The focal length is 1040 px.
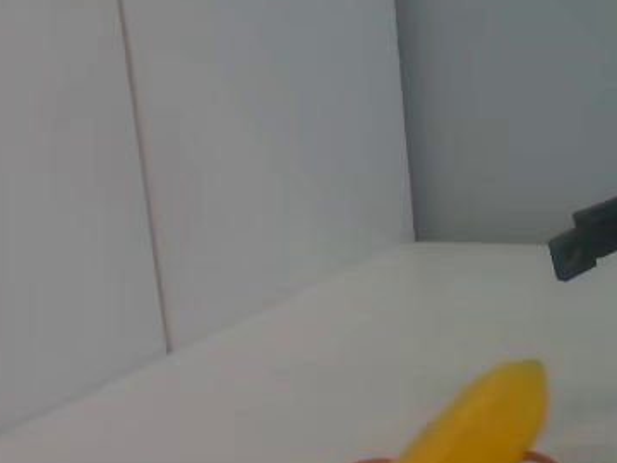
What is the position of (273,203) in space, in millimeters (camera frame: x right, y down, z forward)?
(-28, -22, 820)

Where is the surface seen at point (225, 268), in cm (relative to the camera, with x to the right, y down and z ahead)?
(-6.2, 2.7, 77.1)

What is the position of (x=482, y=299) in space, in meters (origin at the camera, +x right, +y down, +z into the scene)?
(0.130, 0.051, 0.786)

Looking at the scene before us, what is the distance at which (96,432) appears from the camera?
0.586m

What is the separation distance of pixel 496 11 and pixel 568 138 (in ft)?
0.432

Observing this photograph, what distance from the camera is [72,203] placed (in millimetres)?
640

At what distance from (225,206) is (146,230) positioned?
0.088 m

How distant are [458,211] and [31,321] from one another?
0.511 m

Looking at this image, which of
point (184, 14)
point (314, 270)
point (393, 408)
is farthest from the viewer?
point (314, 270)

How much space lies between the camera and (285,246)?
835 millimetres

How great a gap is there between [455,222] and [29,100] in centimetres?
51.6

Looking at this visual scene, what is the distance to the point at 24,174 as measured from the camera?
0.607 meters

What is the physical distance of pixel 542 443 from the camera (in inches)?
20.28

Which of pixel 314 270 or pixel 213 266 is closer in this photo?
pixel 213 266

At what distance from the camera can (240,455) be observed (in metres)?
0.537

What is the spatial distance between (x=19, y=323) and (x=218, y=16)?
27.6 cm

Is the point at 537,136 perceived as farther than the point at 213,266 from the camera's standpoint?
Yes

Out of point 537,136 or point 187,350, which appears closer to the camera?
point 187,350

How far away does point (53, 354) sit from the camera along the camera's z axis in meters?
0.630

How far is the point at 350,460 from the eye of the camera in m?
0.517

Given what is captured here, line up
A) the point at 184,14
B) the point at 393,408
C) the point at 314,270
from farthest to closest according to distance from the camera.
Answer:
the point at 314,270 > the point at 184,14 > the point at 393,408

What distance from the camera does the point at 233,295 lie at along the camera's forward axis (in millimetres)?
780

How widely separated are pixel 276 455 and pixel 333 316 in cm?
25.2
